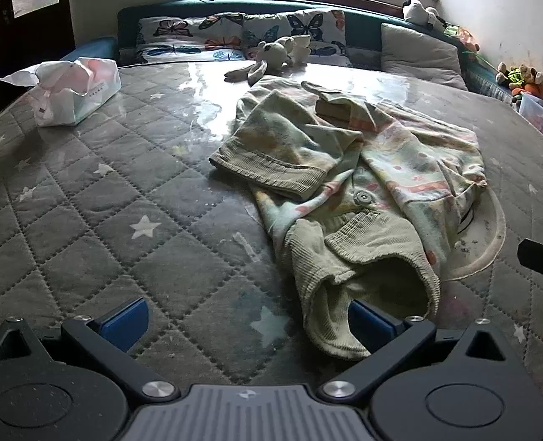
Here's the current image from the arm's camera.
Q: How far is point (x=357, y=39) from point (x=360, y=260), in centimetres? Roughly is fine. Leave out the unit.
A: 187
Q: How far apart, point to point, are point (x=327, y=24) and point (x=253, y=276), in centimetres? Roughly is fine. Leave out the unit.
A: 176
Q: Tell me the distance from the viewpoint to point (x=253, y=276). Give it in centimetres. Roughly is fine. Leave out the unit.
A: 20
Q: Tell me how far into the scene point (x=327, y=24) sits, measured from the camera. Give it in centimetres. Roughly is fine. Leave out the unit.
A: 149
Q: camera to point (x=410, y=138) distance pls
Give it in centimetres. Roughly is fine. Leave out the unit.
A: 31
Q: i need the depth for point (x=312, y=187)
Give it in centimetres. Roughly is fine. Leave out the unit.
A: 24
